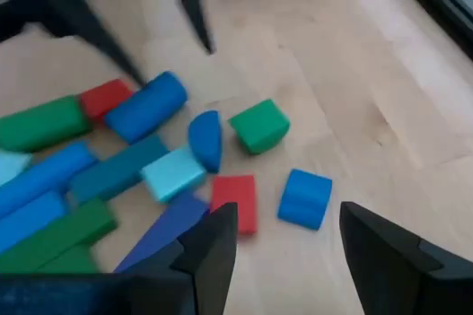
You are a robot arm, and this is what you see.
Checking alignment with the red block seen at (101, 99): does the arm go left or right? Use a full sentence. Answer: In the photo, the red block seen at (101, 99) is found to the left of the gripper.
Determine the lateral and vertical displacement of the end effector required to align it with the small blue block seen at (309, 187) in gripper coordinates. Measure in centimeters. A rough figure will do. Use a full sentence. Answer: To center the small blue block seen at (309, 187) on the tool axis, the gripper moves 2 cm to the right and 3 cm down.
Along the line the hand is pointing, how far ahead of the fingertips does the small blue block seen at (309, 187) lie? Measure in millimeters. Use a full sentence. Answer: The approach-axis offset between the TCP and the small blue block seen at (309, 187) is 80 mm.
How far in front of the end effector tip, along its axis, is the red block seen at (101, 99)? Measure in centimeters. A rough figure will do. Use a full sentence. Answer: Along the tool axis, the red block seen at (101, 99) sits beyond the tool tip by 14 cm.
